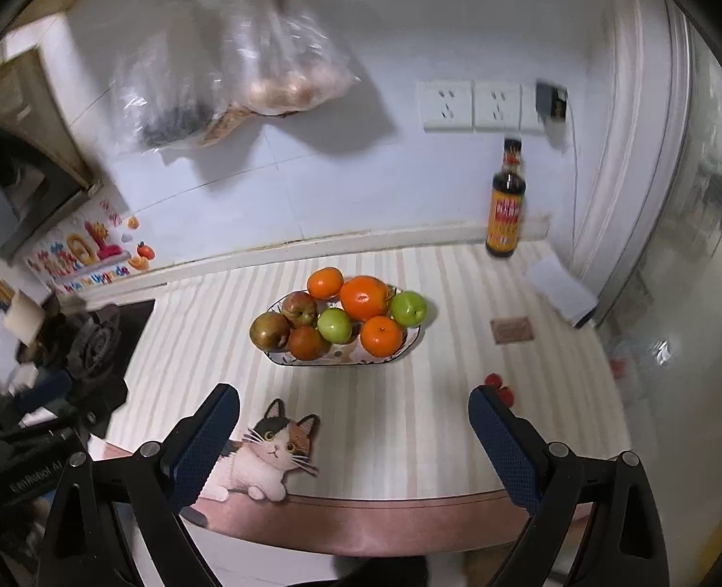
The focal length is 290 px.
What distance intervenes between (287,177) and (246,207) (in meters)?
0.111

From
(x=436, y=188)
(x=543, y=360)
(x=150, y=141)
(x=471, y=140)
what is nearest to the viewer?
(x=150, y=141)

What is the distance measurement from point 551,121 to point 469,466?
568 millimetres

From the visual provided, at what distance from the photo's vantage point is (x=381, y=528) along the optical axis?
11.02 inches

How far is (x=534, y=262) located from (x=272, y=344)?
1.694ft

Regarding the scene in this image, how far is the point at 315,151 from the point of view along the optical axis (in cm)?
45.9

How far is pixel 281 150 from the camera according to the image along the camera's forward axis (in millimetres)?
453

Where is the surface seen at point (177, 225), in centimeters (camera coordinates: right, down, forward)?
(-41.2, -15.9, 56.2)

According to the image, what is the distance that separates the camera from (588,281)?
0.476m

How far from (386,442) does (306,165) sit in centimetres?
46.1

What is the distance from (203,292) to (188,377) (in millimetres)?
227

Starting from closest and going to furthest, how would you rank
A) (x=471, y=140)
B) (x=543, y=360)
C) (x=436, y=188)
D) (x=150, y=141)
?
(x=150, y=141) → (x=543, y=360) → (x=471, y=140) → (x=436, y=188)

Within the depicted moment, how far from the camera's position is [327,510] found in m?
0.304

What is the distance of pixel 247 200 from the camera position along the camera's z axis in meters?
0.530

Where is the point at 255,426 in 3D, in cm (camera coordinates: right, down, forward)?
(-16.1, 20.3, 39.8)

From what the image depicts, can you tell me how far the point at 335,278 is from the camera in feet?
1.559

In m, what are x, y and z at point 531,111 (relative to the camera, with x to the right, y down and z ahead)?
(0.288, -0.311, 0.366)

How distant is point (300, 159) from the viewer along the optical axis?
47.0cm

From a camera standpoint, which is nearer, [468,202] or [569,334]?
[569,334]

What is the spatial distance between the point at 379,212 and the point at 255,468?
0.496 meters

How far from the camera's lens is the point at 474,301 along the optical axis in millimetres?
490

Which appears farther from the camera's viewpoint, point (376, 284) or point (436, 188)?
point (436, 188)

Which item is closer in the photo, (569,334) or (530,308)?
(569,334)
